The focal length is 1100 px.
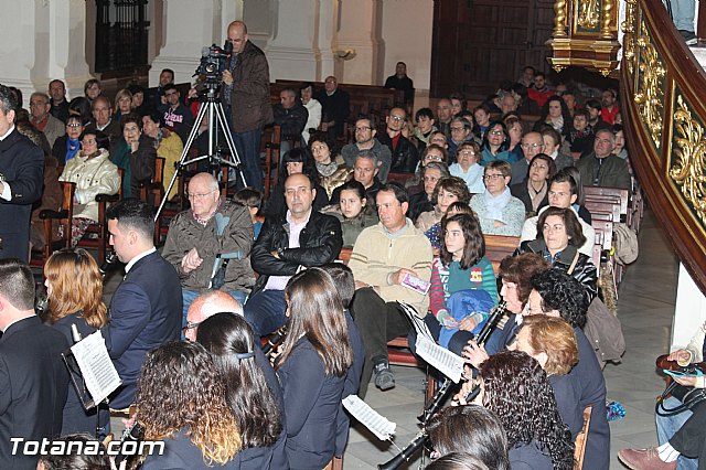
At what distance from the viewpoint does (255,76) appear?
11211 mm

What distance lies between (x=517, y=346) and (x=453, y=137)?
7.80 metres

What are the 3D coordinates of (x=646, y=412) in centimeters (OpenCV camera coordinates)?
(189, 114, 706)

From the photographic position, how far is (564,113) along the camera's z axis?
14570 millimetres

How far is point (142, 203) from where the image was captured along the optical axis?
18.1 ft

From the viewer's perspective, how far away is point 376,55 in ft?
78.8

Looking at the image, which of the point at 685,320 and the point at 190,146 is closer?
the point at 685,320

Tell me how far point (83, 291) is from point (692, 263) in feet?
9.66

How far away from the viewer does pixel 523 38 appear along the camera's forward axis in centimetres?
2475

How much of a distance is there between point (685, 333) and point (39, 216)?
5022 millimetres

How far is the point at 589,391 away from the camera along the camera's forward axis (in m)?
4.82

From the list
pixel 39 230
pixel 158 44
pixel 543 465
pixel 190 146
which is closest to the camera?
pixel 543 465

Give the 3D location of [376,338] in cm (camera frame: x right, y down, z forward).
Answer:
(15, 65, 693)

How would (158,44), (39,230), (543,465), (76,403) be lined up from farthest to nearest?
1. (158,44)
2. (39,230)
3. (76,403)
4. (543,465)

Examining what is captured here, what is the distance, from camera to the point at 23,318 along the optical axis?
14.2 feet

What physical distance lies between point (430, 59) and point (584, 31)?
1696 cm

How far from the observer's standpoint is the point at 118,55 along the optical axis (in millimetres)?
24266

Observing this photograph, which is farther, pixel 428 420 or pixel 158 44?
pixel 158 44

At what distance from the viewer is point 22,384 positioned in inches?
161

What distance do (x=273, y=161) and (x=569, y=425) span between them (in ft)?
27.3

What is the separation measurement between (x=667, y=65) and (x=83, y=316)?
127 inches

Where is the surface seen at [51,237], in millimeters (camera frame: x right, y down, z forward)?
(-2424, 22, 8836)

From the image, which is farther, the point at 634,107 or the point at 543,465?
the point at 634,107
